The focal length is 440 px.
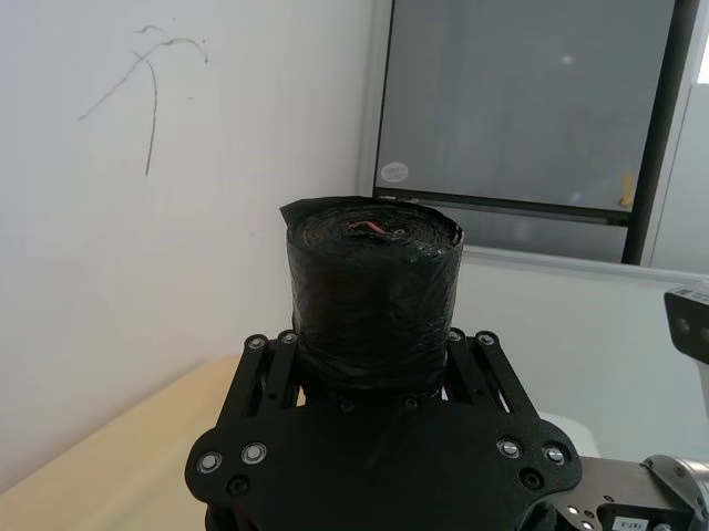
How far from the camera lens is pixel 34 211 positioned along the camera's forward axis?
1.107 ft

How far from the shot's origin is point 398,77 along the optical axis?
119.3 cm

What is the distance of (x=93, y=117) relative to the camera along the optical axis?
0.376m

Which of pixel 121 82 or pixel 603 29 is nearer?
pixel 121 82

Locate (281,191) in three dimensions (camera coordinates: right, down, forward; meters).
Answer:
(-0.125, -0.132, 0.765)

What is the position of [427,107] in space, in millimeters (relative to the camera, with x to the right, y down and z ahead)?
(200, -435, 1185)

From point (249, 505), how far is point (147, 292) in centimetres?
43.5

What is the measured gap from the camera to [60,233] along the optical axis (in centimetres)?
36.4

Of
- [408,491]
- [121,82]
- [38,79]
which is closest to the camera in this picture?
[408,491]

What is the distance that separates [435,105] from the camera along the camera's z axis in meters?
1.178

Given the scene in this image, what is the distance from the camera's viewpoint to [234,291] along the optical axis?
66.3 centimetres

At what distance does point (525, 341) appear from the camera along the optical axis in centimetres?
101.5

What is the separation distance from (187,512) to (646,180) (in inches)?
48.11

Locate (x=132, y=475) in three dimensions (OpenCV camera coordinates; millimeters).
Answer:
(-221, 208, 431)

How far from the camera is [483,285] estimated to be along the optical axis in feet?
3.352

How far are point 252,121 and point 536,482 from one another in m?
0.619

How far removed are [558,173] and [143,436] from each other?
3.594ft

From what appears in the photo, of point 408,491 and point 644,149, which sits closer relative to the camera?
point 408,491

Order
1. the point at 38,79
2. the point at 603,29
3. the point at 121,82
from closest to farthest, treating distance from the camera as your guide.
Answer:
1. the point at 38,79
2. the point at 121,82
3. the point at 603,29

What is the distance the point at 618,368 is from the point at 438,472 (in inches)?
41.58

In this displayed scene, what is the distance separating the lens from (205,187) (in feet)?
1.805

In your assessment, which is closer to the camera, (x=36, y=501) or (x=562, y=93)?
(x=36, y=501)

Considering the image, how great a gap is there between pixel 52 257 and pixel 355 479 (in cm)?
36.3
